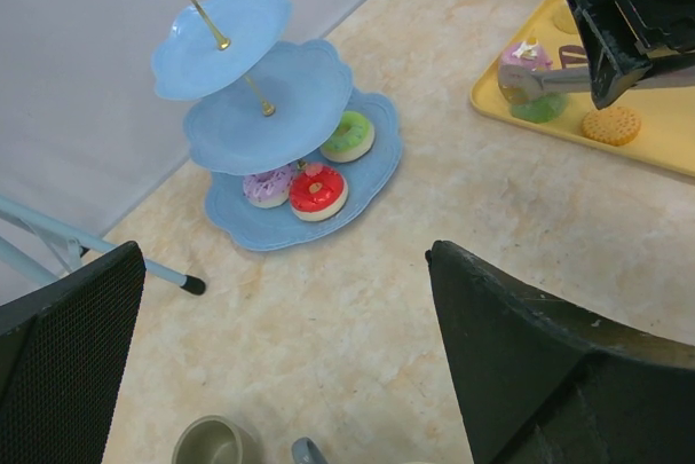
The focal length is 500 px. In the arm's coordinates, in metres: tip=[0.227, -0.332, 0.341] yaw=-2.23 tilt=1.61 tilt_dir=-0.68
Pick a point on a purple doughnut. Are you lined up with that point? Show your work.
Purple doughnut: at (262, 186)
Spot straight below the gripper: below the picture
Error right in the picture ≈ -0.147 m
Error up in the picture ≈ 0.316 m
Picture right, in the arm's axes = (cos(yaw), sin(yaw)) = (cos(-2.23), sin(-2.23)) = (-0.612, -0.790)
Picture up, in the arm's axes = (-sin(yaw), cos(yaw)) = (0.790, -0.612)
Move = error right × picture right + error up × picture up = -0.147 × (-0.612, -0.790) + 0.316 × (0.790, -0.612) = (0.340, -0.077) m
New position = tip + move = (0.227, -0.332) + (0.340, -0.077) = (0.567, -0.409) m
Length of the move = √(0.340² + (-0.077)²) = 0.349 m
Lined up (within 0.02 m)? 0.349 ≥ 0.02, so no
